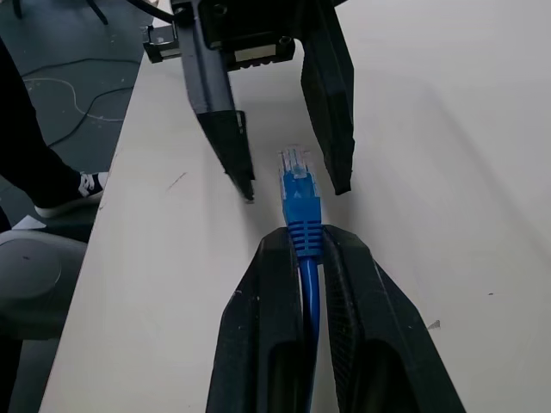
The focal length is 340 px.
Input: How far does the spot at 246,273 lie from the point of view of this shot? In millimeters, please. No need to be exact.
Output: ~77 millimetres
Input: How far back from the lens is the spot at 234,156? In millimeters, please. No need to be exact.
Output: ~121 millimetres
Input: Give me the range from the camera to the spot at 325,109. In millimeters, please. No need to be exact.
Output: ~127 millimetres
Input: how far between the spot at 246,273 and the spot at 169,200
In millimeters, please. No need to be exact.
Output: ~130 millimetres
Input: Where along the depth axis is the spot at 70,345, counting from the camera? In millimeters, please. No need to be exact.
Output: ~153 millimetres
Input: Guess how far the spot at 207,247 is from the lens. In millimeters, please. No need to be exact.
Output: ~176 millimetres
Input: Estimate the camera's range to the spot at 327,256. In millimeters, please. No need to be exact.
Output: ~86 millimetres
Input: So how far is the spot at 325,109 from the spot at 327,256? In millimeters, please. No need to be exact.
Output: ~64 millimetres
